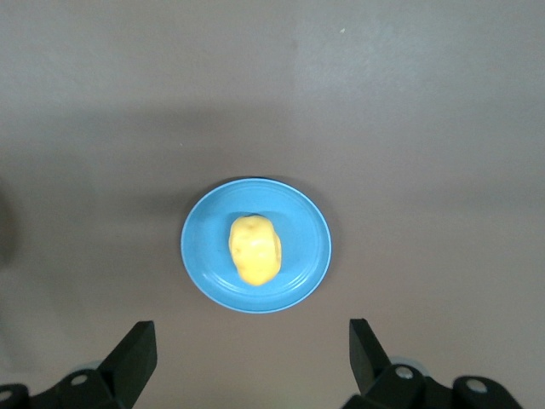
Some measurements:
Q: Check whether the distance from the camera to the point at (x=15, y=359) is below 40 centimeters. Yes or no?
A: no
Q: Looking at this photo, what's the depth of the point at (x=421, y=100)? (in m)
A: 0.386 meters
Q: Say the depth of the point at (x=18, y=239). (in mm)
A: 457 millimeters
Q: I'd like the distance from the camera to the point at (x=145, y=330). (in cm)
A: 13.8 centimeters
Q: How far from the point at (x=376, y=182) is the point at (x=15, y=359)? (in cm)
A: 62.4 centimeters
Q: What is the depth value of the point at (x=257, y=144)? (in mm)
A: 406 millimeters
